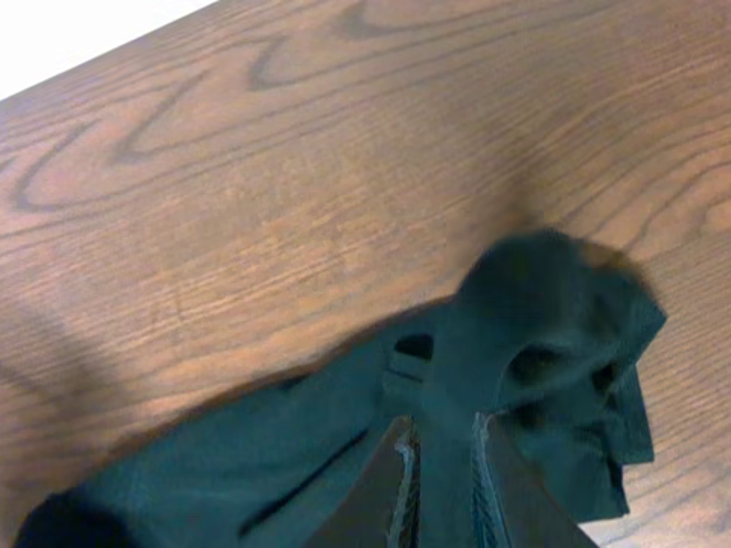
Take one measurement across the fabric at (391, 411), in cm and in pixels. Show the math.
Actual span: about 39.6 cm
Edge pixels: (103, 471), (635, 362)
Span in pixels = sqrt((635 - 103)^2 + (471 - 362)^2) = 543 px
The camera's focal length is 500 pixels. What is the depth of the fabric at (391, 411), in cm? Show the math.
Distance from the camera = focal length * actual span / span in pixels = 500 * 39.6 / 543 = 36.5 cm
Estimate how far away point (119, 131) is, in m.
0.431
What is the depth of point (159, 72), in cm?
43.4
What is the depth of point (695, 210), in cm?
34.3
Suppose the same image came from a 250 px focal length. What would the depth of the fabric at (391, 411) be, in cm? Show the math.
Distance from the camera = focal length * actual span / span in pixels = 250 * 39.6 / 543 = 18.2 cm
